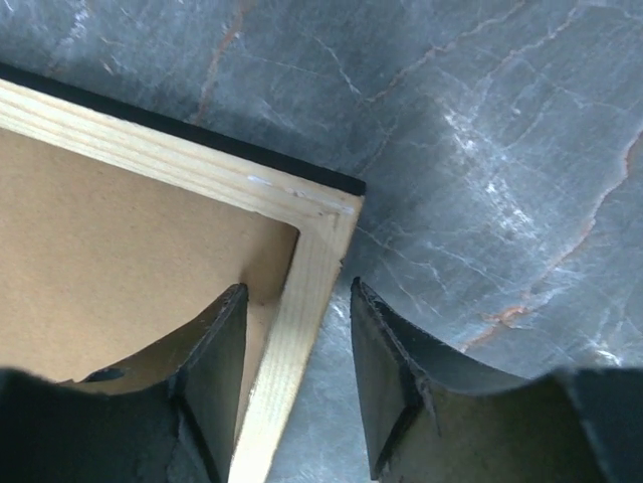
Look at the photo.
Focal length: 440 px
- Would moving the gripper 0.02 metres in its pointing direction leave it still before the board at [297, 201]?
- Nope
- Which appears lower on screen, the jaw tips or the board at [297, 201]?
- The jaw tips
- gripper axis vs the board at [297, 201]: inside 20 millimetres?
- Nope
